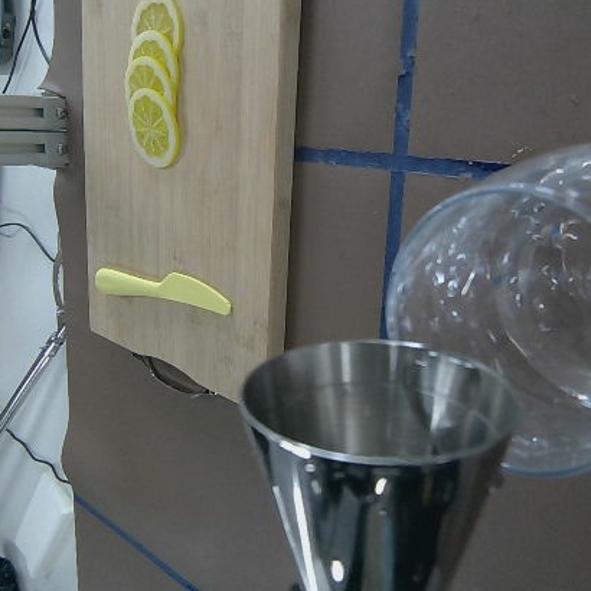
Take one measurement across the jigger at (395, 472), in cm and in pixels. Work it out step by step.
Actual size ≈ 6.1 cm
Opposite edges: (265, 472), (496, 472)
Apparent size = 496 − 265 = 231 px
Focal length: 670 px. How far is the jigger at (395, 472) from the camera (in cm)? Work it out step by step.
Distance = focal length × actual size ÷ apparent size = 670 × 6.1 ÷ 231 = 17.7 cm
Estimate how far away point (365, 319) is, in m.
0.42
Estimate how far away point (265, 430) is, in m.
0.18
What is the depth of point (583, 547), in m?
0.35
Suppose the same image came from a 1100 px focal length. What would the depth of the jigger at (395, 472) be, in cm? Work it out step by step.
Distance = focal length × actual size ÷ apparent size = 1100 × 6.1 ÷ 231 = 29.0 cm
